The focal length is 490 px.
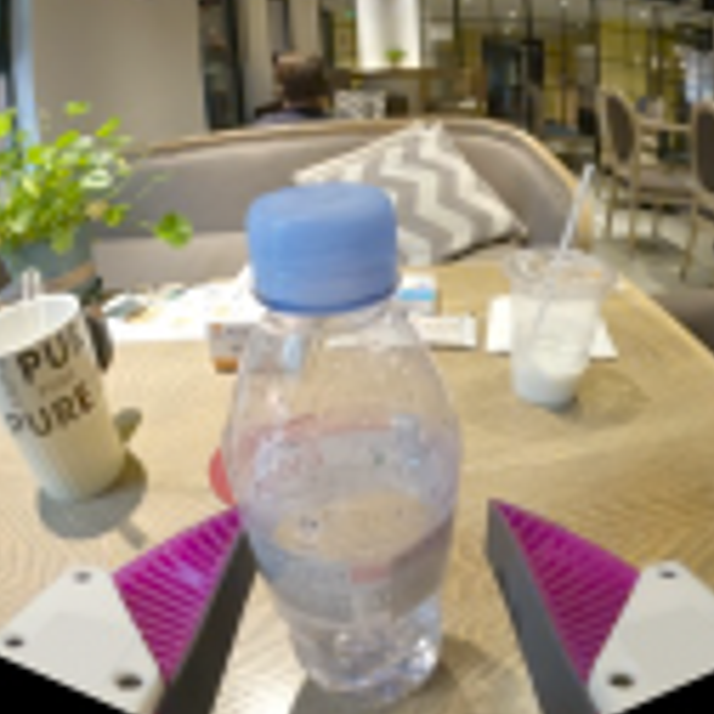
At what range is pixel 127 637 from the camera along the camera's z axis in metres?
0.077

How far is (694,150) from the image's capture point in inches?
74.08

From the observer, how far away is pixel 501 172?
131.2 cm

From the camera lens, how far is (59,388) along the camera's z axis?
26.9 centimetres

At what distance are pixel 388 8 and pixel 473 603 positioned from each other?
18.002ft

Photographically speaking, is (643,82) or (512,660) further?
(643,82)

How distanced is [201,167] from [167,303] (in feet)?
3.379

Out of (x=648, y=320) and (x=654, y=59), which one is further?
(x=654, y=59)

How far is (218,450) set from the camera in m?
0.356

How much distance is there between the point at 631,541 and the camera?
25.2 centimetres

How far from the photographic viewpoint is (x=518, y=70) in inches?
206.94

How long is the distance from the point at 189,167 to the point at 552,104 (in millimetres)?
5631

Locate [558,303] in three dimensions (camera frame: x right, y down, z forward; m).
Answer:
(0.141, -0.036, 0.326)

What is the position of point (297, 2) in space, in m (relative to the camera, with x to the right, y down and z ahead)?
(-0.810, -4.447, 5.061)

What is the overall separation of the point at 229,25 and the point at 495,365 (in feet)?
15.496

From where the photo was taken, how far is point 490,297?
562 mm

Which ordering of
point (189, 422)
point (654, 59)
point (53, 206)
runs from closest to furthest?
point (189, 422)
point (53, 206)
point (654, 59)

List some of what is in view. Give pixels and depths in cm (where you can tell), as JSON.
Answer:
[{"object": "leafy green potted plant", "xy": [48, 201], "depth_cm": 51.4}, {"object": "pale blue screw cap", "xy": [325, 252], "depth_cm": 9.3}, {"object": "small clear drinking glass", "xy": [558, 325]}]
